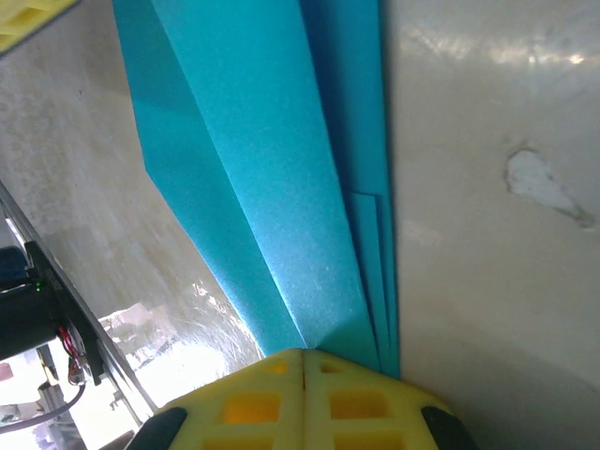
Depth of pixel x=220, y=41 from the viewer?
a: 2 cm
b: 8 cm
c: 4 cm
Answer: b
closest to cam between pixel x=457, y=212 and pixel x=84, y=204?
a: pixel x=457, y=212
b: pixel x=84, y=204
Answer: a
I want the one farther from the camera, pixel x=447, y=298 or pixel x=59, y=278.
a: pixel x=447, y=298
b: pixel x=59, y=278
Answer: b
